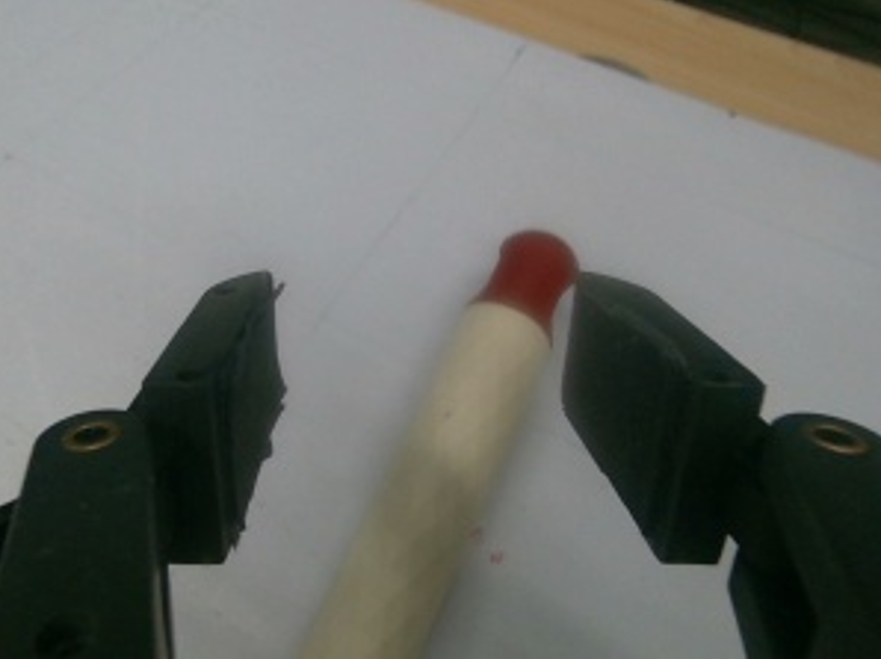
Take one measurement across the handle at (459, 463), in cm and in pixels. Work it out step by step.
Actual size: about 2.3 cm
Opposite edges: (405, 436), (498, 482)
Apparent size = sqrt((498 - 405)^2 + (482 - 436)^2) = 104 px
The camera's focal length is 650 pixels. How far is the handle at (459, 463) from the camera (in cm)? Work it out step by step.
Depth = focal length * actual size / apparent size = 650 * 2.3 / 104 = 14.4 cm
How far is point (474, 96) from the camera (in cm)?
23.2
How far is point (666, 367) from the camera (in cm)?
7.7
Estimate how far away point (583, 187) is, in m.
0.21
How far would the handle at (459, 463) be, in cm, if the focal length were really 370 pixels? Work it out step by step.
Depth = focal length * actual size / apparent size = 370 * 2.3 / 104 = 8.2 cm
